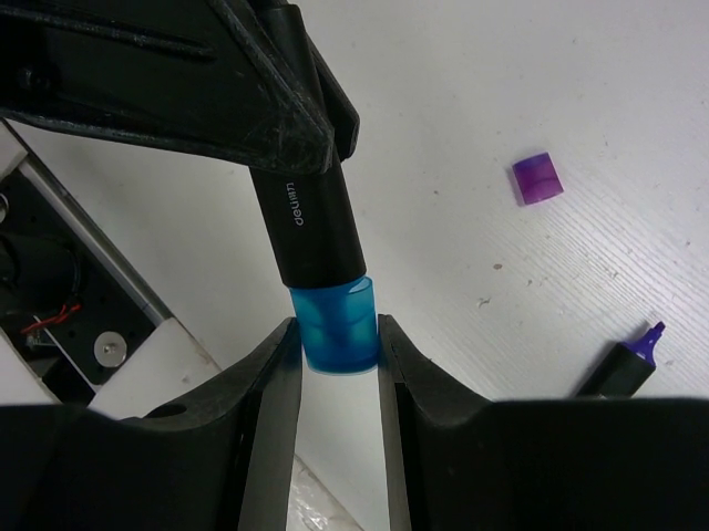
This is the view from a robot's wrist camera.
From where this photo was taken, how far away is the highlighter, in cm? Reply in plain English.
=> The highlighter has a depth from the camera of 12.0 cm.
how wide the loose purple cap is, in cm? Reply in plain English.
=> Edge to edge, the loose purple cap spans 2.7 cm.
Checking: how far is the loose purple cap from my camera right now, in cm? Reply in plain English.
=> The z-distance from the camera to the loose purple cap is 30.0 cm.
